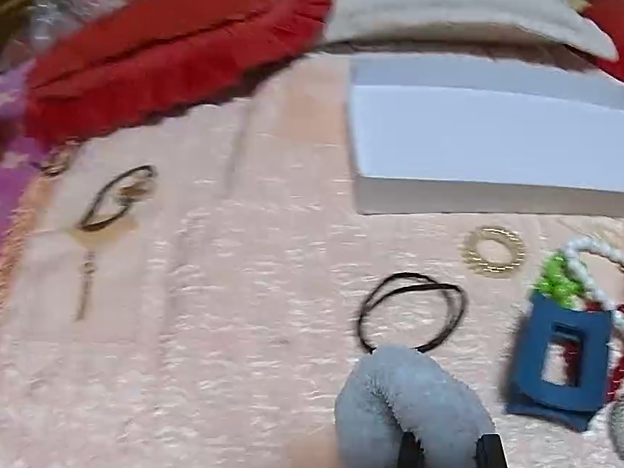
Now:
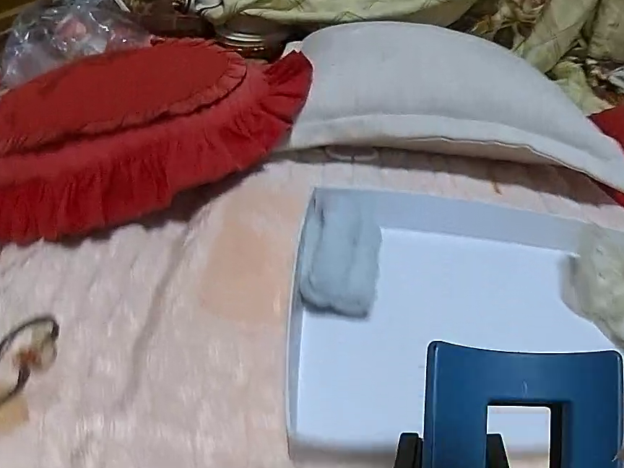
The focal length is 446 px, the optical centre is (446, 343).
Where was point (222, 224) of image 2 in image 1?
[283, 90]
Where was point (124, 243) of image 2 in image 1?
[200, 115]
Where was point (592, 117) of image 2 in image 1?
[577, 10]
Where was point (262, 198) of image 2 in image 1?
[311, 72]
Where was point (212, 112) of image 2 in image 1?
[260, 17]
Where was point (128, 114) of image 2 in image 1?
[194, 24]
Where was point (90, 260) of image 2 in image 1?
[174, 129]
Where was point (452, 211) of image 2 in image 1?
[461, 69]
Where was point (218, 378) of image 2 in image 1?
[297, 173]
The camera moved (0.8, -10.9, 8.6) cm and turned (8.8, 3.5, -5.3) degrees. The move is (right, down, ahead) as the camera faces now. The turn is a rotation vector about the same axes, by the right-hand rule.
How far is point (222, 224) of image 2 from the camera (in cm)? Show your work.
Match in image 1: (283, 90)
Lens distortion: too large to triangulate
Depth by eye ~ 28.3 cm
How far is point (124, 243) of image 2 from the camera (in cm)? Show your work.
Match in image 1: (200, 115)
Lens distortion: too large to triangulate
Depth by eye ~ 26.4 cm
